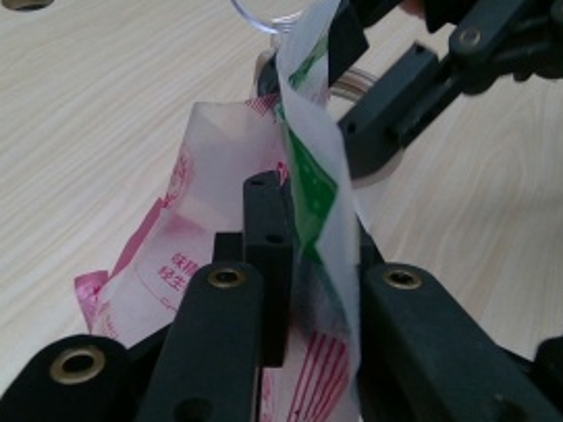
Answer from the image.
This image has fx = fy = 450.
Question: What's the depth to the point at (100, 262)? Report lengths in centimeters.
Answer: I'd say 25.3 cm.

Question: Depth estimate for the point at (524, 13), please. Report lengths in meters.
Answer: It's 0.143 m away.

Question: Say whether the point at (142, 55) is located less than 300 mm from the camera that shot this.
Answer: no

